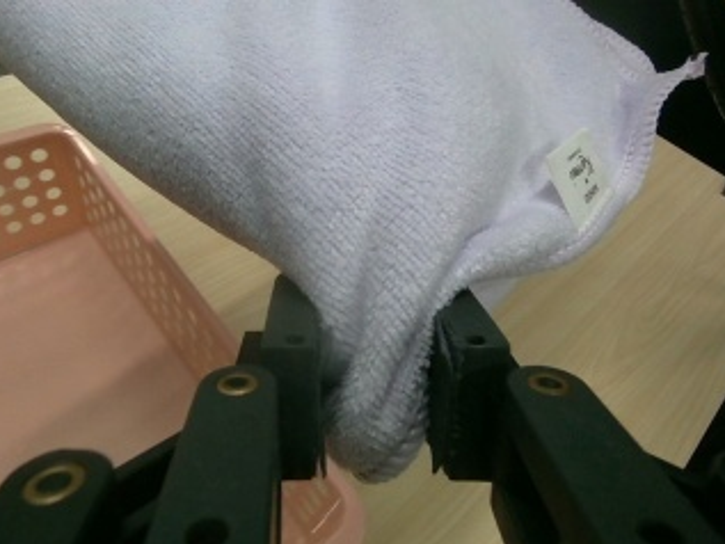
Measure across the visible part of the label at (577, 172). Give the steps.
Actual size ~ 1.9 cm
Edges: (562, 142), (598, 213)
Size in the image = sqrt((598 - 562)**2 + (213 - 142)**2) = 80 px
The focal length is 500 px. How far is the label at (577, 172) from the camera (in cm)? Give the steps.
Depth = focal length * actual size / size in the image = 500 * 1.9 / 80 = 11.9 cm
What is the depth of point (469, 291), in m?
0.095
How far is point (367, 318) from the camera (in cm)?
8.9
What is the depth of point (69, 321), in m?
0.317
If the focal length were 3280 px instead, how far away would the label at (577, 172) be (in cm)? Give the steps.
Depth = focal length * actual size / size in the image = 3280 * 1.9 / 80 = 77.9 cm
